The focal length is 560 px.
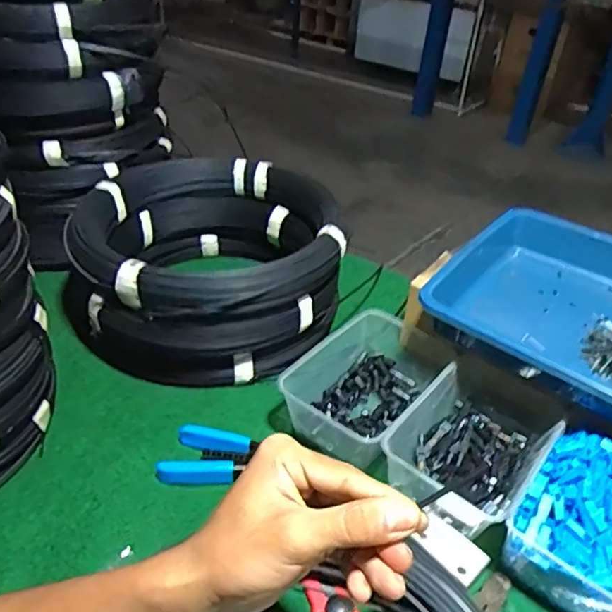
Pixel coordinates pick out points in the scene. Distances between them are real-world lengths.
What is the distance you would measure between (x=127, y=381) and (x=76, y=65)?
37.1 cm

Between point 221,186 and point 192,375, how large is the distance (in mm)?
289

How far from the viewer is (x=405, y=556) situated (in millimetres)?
267

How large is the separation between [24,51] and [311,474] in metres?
0.61

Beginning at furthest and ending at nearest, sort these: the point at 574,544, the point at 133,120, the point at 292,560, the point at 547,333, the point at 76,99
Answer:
the point at 133,120, the point at 76,99, the point at 547,333, the point at 574,544, the point at 292,560

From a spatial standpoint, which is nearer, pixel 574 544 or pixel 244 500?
pixel 244 500

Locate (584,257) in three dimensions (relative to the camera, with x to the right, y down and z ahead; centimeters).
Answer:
(34.1, -5.9, 67.7)

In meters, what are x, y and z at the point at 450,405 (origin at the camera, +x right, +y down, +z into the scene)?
(0.156, 0.107, 0.592)

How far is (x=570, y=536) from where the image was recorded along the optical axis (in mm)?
447

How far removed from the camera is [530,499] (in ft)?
1.51

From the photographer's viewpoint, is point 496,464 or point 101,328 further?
point 101,328

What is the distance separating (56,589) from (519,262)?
0.61 metres

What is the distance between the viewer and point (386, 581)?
0.27 meters

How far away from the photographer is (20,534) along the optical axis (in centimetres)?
46.7

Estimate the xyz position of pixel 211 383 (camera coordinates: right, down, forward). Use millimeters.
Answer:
(-106, 87, 630)

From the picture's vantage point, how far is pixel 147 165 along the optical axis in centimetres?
77.0

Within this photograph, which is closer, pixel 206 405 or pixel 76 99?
pixel 206 405

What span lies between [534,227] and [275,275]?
0.35m

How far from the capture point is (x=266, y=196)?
0.77 meters

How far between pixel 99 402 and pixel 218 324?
0.16 m

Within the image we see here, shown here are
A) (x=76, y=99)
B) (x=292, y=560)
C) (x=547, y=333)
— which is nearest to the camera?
(x=292, y=560)

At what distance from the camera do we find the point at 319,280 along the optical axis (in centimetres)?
59.7

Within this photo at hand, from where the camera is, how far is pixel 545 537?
43.8 centimetres
